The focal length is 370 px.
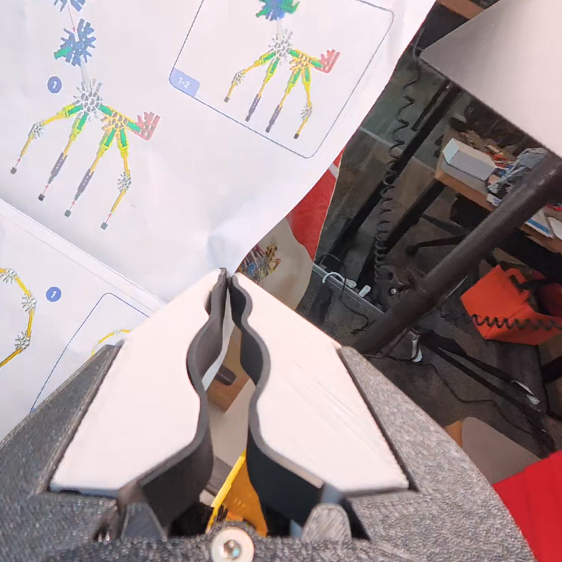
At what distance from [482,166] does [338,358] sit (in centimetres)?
154.8

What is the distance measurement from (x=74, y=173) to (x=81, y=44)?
4.9cm

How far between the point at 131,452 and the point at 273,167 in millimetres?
111

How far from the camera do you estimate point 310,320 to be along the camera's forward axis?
1577 millimetres

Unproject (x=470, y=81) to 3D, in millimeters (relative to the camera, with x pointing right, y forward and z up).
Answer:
(111, 255, 118)

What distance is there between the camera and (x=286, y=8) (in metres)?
0.14

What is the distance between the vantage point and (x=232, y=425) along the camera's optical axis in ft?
1.21

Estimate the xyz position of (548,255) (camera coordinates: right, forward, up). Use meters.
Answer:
(0.945, 1.502, 0.073)

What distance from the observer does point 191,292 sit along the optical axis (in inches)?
4.52

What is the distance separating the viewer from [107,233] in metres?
0.14

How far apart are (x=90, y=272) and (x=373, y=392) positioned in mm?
118

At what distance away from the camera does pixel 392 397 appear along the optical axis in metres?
0.08

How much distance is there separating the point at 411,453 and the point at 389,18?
138 mm

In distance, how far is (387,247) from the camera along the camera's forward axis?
1966 millimetres

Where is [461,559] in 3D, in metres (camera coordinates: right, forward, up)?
(0.026, 0.055, -0.042)

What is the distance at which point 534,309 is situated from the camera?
1.89m

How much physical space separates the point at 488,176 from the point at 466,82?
136.1cm

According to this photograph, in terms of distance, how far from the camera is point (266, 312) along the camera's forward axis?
0.363ft
